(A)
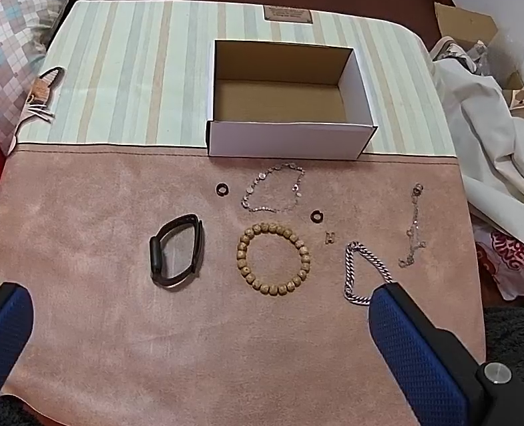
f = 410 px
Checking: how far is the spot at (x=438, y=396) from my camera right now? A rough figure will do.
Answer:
That's 3 in.
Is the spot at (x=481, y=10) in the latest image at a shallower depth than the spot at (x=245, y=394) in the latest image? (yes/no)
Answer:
No
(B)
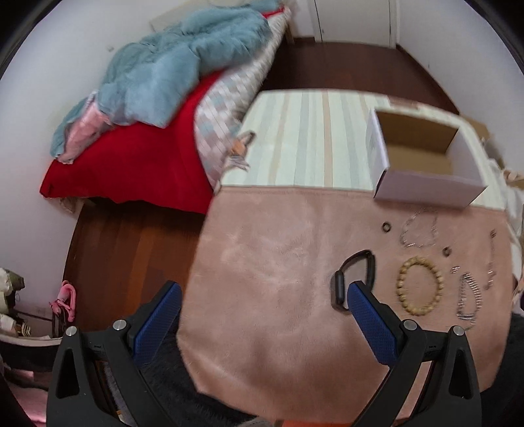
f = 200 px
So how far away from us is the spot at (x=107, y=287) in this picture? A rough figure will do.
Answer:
Looks like 34 in.
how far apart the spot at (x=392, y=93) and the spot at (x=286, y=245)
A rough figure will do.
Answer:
I'd say 54 in.
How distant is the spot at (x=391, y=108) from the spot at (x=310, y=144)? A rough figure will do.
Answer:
approx 9 in
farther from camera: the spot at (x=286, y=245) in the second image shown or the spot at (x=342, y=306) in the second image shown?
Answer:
Probably the spot at (x=286, y=245) in the second image shown.
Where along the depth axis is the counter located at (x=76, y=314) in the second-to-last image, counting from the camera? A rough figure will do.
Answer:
The counter located at (x=76, y=314) in the second-to-last image sits about 15 in away.
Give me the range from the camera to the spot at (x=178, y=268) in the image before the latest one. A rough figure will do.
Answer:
16 in, roughly.
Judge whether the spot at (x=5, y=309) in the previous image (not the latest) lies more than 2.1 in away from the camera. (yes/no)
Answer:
Yes
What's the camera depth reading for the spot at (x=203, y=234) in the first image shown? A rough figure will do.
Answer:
Estimated at 17 in.
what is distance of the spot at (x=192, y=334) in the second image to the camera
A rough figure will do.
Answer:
Its depth is about 9 in.
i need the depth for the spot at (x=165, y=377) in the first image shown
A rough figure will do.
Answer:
14 in or so.
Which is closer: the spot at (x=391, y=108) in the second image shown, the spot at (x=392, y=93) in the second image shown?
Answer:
Closer: the spot at (x=391, y=108) in the second image shown
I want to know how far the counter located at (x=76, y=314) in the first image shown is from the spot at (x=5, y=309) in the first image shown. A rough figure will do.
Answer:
~13 in
